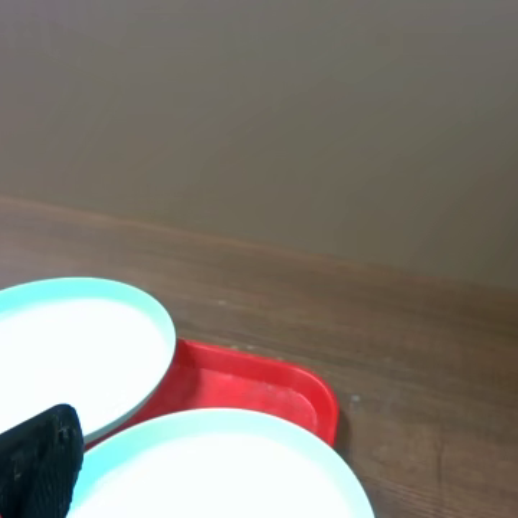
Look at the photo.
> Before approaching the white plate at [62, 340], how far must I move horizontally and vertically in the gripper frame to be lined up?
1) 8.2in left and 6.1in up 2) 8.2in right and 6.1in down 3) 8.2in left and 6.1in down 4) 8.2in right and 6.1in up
3)
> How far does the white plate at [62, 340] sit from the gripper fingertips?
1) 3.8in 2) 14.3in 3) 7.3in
2)
